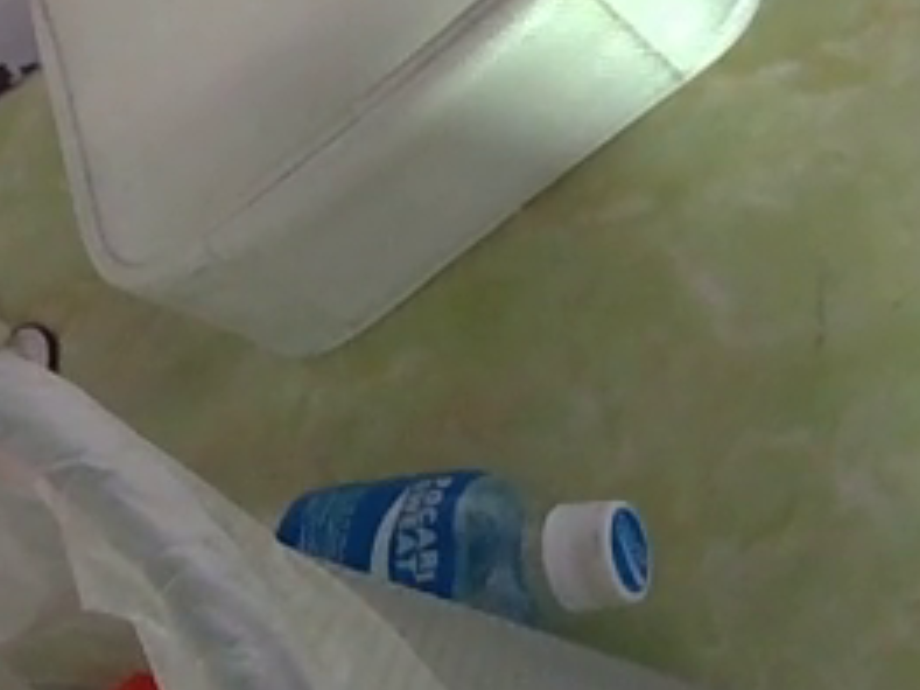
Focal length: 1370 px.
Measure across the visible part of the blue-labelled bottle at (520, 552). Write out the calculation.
True span: about 11.6 cm
Edges: (293, 504), (649, 579)
Apparent span = sqrt((649 - 293)^2 + (579 - 504)^2) = 364 px
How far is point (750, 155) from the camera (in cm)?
45.6
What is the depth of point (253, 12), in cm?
49.5
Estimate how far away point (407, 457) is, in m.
0.494
